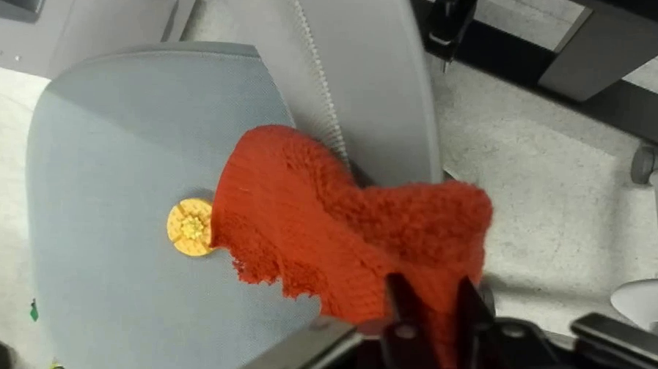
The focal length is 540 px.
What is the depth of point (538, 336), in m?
0.128
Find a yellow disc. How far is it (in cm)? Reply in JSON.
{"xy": [191, 213], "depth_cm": 66.0}
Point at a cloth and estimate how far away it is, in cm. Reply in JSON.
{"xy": [373, 244], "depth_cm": 16.5}
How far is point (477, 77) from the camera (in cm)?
100.4
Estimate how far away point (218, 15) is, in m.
1.109
